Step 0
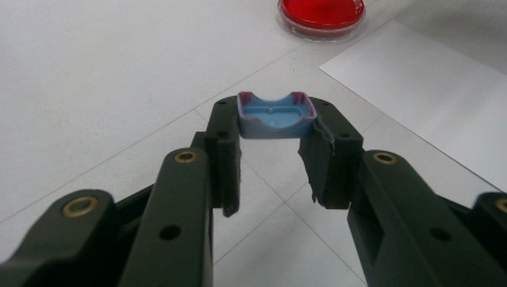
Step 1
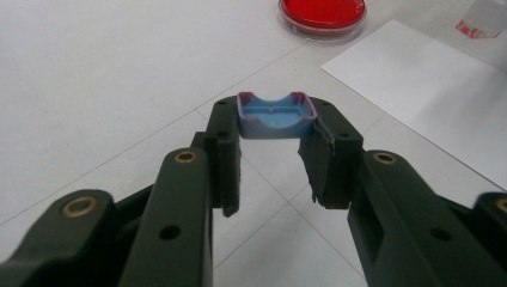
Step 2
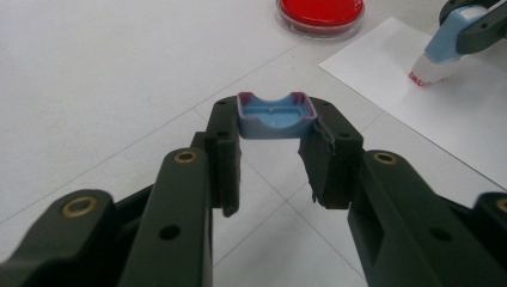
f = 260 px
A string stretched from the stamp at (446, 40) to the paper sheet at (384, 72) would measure 45 millimetres.
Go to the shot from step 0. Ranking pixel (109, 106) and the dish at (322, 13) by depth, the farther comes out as the dish at (322, 13).
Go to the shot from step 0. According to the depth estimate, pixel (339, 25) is 220 millimetres from the camera.
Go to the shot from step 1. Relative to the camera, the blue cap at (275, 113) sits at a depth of 84 millimetres.
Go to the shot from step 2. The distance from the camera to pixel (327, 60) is 212 millimetres.
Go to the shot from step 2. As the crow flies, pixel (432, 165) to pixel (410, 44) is 122 millimetres.
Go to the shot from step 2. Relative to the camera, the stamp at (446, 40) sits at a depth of 166 millimetres.
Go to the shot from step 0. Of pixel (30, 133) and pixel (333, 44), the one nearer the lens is pixel (30, 133).
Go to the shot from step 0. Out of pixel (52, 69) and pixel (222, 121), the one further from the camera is pixel (52, 69).
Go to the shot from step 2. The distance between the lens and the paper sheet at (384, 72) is 204 millimetres.
